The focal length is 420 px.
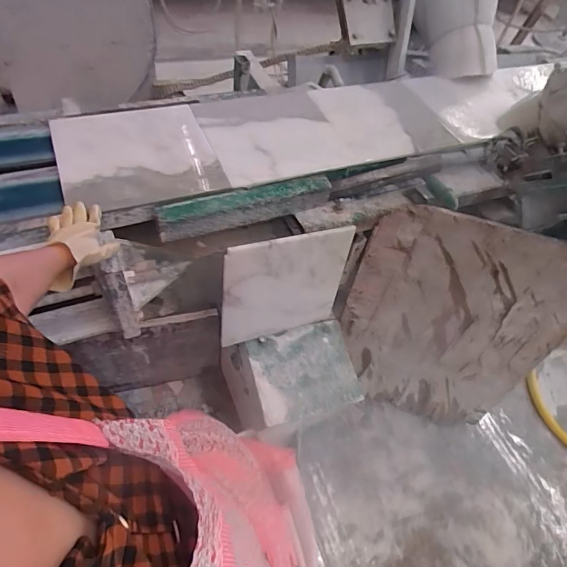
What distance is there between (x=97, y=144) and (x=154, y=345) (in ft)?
1.699

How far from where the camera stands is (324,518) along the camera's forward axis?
1.195 meters

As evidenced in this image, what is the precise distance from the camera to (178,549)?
0.929 ft

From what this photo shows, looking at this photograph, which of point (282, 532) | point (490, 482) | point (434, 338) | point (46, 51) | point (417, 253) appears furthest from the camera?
point (46, 51)

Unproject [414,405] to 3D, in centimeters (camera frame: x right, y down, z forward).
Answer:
(42.8, 39.9, 135.4)

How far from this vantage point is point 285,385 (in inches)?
40.48

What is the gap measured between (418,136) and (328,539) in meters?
1.117

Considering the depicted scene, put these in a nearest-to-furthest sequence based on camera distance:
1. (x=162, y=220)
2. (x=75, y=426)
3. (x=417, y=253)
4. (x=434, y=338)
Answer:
(x=75, y=426)
(x=162, y=220)
(x=417, y=253)
(x=434, y=338)

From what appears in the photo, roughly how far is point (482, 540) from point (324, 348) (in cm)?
72.7

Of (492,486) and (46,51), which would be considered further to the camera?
(46,51)

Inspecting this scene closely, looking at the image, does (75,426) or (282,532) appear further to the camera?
(282,532)

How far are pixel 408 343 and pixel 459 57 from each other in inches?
34.22

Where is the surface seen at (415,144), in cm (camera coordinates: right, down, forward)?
(32.3, -33.9, 101.3)

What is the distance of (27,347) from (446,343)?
1.084 m

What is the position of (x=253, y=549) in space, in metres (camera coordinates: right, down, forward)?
(-0.031, 0.276, 0.431)

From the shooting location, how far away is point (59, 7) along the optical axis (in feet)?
4.526

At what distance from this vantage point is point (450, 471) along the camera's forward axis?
1279 millimetres

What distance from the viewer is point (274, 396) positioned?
100.2 cm

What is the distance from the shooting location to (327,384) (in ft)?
3.448

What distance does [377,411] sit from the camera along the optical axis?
1.383m

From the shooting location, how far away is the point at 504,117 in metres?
1.124

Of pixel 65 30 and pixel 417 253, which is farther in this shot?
pixel 65 30

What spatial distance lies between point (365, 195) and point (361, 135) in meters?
0.155
